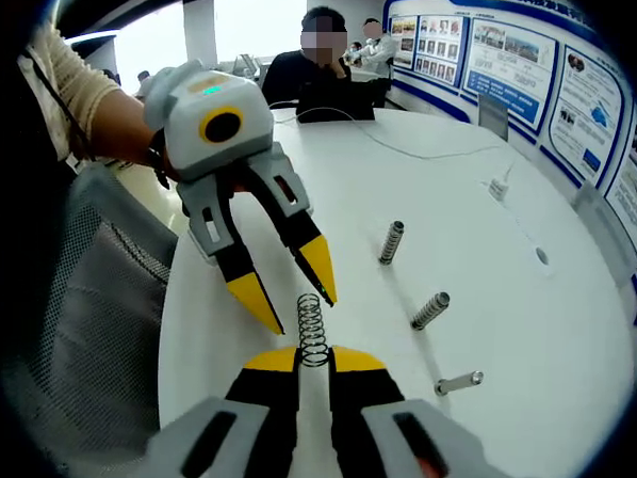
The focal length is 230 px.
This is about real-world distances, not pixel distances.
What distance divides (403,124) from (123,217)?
713 mm

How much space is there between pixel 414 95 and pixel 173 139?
12.475 feet

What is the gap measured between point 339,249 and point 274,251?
0.08 metres

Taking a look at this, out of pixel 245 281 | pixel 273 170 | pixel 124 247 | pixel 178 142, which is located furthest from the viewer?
pixel 124 247

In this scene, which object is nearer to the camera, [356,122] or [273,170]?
[273,170]

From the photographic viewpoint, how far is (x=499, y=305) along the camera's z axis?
0.676 ft

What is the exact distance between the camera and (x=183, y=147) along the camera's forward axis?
0.11 m

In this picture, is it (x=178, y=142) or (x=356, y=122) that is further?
(x=356, y=122)

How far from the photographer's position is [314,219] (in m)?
0.29

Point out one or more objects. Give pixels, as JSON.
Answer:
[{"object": "spring", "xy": [311, 323]}]

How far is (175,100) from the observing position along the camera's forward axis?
9.7 cm

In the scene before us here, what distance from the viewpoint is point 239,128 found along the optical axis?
0.12 metres

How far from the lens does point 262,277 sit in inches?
9.17

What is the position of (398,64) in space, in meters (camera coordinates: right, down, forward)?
(1.403, -3.014, 2.833)

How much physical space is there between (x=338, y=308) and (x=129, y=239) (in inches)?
10.95

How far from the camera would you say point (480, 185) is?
389mm

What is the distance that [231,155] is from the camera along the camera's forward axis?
0.471 ft

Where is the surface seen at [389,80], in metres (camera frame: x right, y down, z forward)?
(0.763, -1.691, 1.879)
